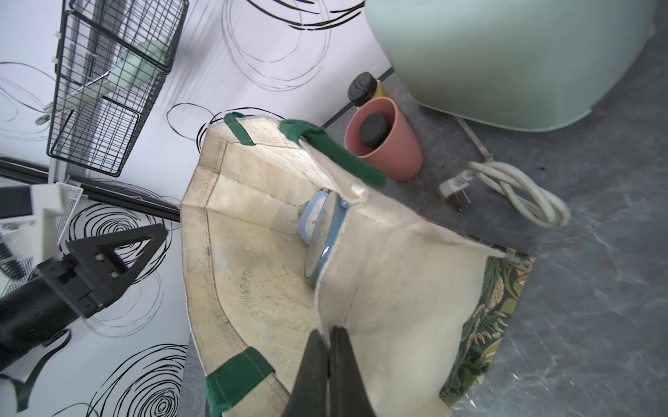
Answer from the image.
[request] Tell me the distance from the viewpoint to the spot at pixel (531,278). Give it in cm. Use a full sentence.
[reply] From the viewpoint of this photo, the spot at pixel (531,278) is 22.7 centimeters away.
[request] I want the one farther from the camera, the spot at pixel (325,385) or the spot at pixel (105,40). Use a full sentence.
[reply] Comparing the spot at pixel (105,40) and the spot at pixel (325,385), the more distant object is the spot at pixel (105,40).
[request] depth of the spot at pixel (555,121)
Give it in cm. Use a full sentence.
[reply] In this image, the depth of the spot at pixel (555,121) is roughly 22.6 centimeters.
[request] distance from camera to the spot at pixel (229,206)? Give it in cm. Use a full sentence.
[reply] The estimated depth of the spot at pixel (229,206) from the camera is 33.8 centimeters.
